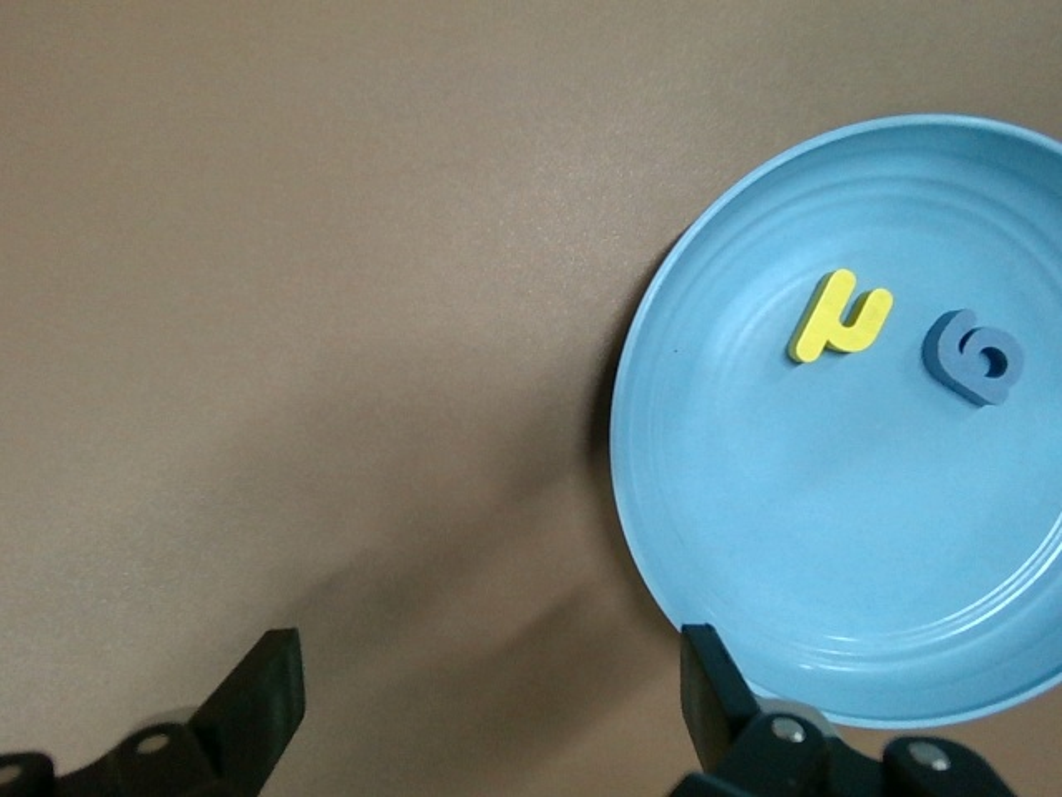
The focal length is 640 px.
Q1. Width across the blue letter at (971, 357), please.
A1. 34 mm.

Q2. Could you estimate how far the blue letter at (971, 357) is from the camera?
A2. 215 mm.

Q3. Checking: how far is the yellow letter at (833, 319) from my camera right now?
A3. 211 mm.

Q4. Measure how far the yellow letter at (833, 319) and the blue letter at (971, 357) are from each other.
A4. 51 mm.

